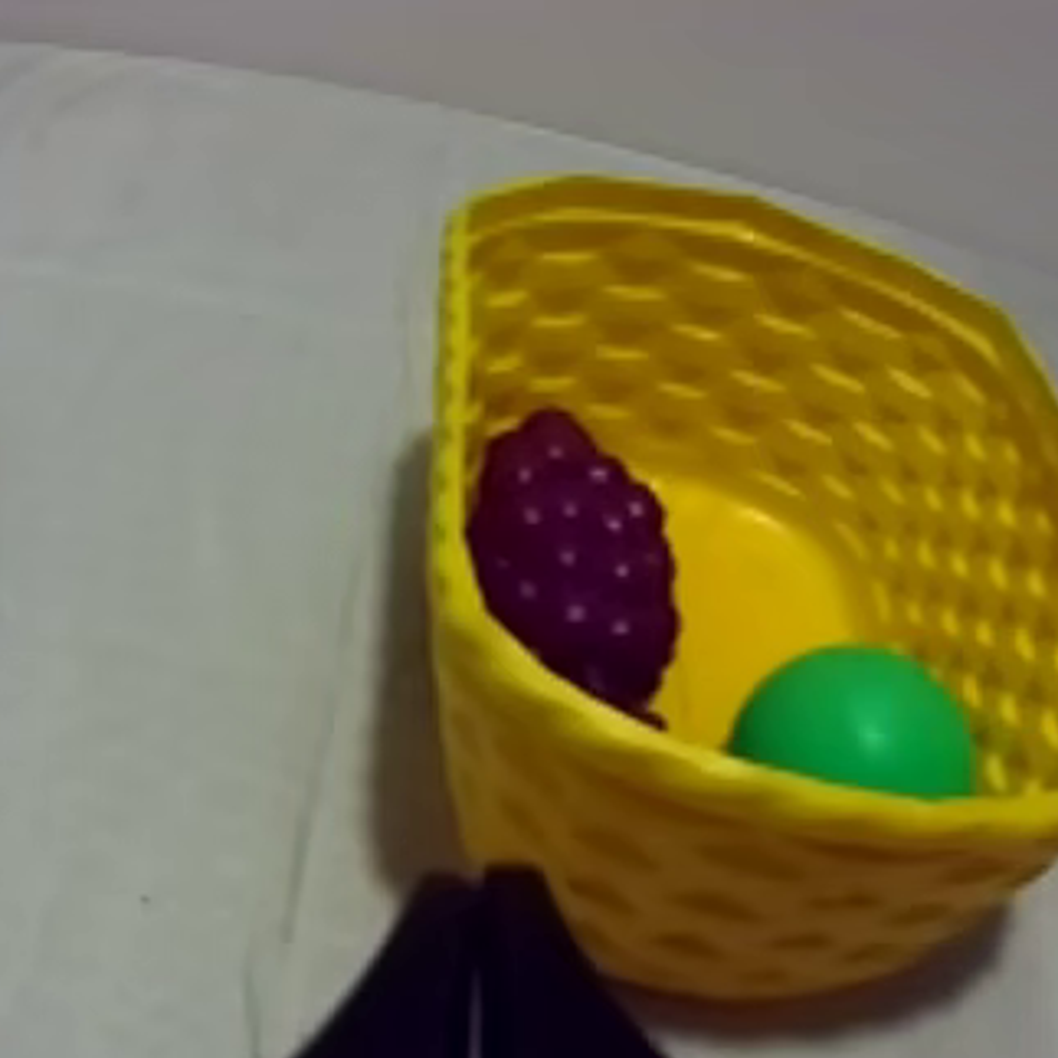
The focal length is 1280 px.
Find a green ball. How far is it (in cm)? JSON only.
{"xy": [856, 722], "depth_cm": 30.3}
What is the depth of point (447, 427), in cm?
26.1
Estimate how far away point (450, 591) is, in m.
0.23
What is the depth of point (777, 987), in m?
0.28
